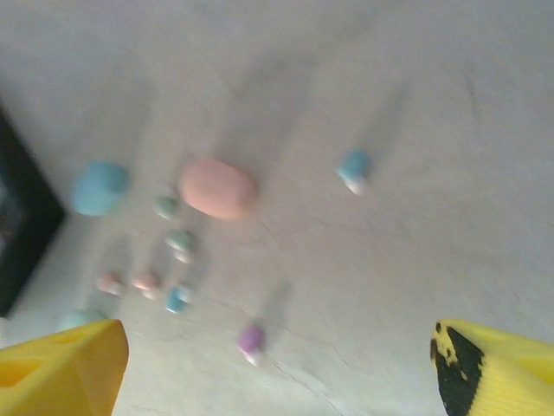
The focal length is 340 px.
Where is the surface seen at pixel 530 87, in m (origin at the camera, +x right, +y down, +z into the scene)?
(0.144, -0.068, 0.189)

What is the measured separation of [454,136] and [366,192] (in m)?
0.062

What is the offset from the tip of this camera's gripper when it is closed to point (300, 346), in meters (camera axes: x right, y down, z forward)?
(0.019, 0.063, 0.151)

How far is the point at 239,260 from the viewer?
0.272 meters

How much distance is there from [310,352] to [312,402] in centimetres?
3.5

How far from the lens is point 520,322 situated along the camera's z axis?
18.5cm

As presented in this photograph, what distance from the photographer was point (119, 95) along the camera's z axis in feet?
1.147

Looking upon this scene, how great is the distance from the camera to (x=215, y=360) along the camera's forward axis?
0.278m

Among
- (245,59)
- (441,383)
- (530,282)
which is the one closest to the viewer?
(441,383)

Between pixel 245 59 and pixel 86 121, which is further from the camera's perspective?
pixel 86 121

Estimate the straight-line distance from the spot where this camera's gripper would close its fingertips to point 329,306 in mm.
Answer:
151

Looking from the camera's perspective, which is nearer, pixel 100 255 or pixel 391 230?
pixel 391 230

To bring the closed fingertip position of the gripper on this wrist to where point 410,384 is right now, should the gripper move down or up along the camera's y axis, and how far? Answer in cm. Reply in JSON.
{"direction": "down", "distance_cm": 7.4}

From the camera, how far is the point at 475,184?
19.9 centimetres

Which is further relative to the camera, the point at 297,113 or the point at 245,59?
the point at 245,59

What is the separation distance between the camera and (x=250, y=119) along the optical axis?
0.897 feet

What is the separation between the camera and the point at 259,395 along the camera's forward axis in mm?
258

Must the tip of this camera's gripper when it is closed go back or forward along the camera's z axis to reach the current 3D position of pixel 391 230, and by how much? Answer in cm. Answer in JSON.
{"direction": "forward", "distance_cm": 12.6}

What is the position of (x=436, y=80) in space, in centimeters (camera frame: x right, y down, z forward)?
(10.2, -8.1, 21.1)

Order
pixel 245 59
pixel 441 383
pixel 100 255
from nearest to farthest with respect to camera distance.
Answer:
pixel 441 383, pixel 245 59, pixel 100 255

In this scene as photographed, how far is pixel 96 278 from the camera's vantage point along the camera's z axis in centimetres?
35.2

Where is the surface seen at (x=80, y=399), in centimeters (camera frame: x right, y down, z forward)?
(-4.2, 4.2, 7.3)

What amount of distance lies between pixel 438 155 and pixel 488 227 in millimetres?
51

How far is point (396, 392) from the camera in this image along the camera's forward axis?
0.213 meters

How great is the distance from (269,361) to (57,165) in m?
0.330

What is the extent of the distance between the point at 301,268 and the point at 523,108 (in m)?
0.166

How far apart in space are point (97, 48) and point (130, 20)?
0.178 feet
